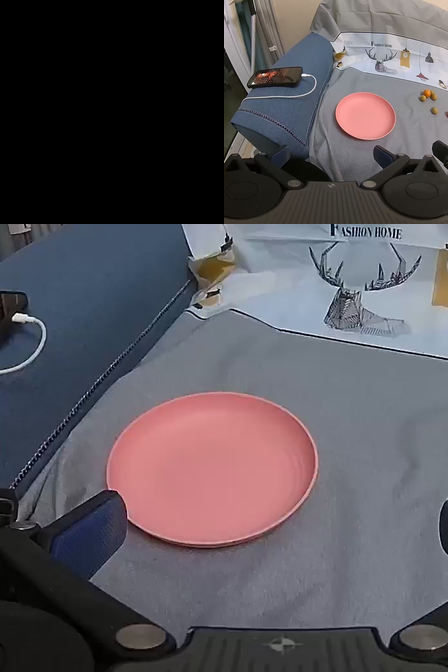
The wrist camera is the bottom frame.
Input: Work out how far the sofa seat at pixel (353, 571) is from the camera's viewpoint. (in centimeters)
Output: 37
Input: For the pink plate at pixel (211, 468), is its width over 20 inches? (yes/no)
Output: no
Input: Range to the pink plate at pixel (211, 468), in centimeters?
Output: 46
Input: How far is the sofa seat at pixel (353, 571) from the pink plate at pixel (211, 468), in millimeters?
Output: 172
